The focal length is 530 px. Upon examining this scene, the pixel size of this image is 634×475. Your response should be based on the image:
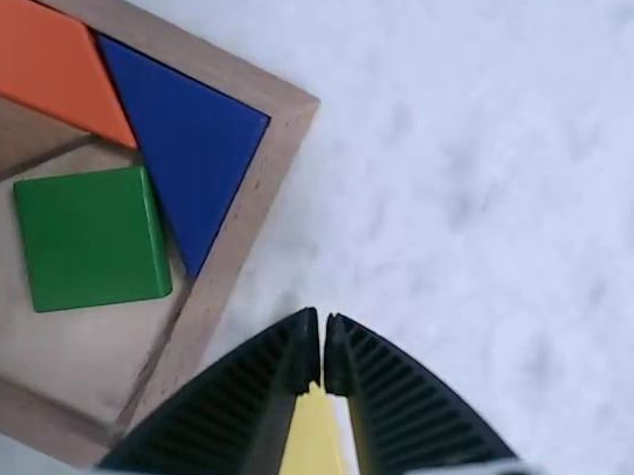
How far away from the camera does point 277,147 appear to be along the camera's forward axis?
0.455ft

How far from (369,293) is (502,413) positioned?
0.053 metres

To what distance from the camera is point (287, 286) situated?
0.489 feet

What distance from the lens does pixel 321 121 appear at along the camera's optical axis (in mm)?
145

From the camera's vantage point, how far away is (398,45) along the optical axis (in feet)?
0.468

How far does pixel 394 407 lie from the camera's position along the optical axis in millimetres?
91

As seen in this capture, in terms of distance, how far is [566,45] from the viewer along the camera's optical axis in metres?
0.142

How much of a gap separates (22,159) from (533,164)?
0.136 meters

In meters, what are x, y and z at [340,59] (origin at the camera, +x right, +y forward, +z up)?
(0.007, 0.143, 0.048)

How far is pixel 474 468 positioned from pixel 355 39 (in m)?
0.111

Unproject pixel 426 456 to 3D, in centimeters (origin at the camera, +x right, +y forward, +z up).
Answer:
(1.7, 8.1, -3.4)

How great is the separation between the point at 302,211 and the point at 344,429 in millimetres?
63

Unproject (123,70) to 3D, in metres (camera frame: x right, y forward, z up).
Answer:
(-0.049, 0.138, 0.042)

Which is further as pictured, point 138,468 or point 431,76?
point 431,76

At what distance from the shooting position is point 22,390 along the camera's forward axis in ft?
0.499

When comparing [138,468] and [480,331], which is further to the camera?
[480,331]

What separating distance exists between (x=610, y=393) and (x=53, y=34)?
0.180m

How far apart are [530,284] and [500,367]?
2.6 centimetres

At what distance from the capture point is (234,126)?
0.453ft

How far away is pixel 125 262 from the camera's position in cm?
14.0
